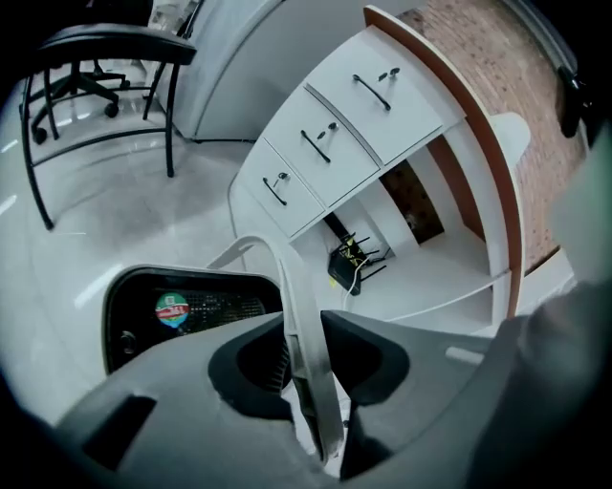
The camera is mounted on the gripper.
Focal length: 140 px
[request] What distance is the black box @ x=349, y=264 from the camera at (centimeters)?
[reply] 85.8 centimeters
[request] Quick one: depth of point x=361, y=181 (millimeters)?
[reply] 343 millimeters
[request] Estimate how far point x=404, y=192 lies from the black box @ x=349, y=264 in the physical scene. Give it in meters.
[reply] 0.561 meters
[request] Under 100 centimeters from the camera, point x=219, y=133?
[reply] Yes
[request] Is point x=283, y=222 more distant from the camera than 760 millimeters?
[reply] No
